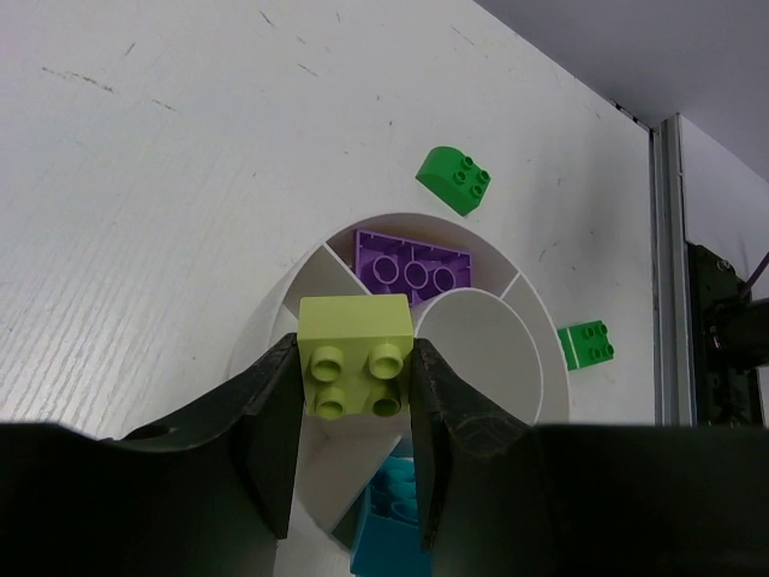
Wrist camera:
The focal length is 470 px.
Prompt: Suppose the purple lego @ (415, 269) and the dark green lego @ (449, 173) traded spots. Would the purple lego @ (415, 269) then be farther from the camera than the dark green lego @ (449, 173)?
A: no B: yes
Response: B

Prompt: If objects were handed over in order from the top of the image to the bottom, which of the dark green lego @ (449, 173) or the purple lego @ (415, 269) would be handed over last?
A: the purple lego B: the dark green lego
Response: A

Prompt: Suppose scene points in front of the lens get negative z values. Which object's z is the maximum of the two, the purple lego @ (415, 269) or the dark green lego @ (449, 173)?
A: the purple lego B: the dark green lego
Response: A

